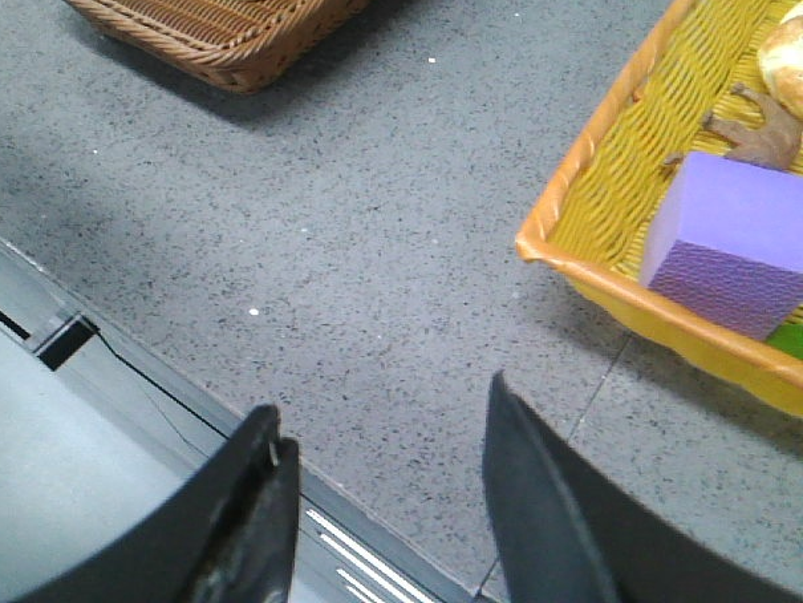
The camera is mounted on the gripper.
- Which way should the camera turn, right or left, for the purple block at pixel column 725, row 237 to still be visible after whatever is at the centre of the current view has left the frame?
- Right.
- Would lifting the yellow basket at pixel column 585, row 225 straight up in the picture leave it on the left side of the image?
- No.
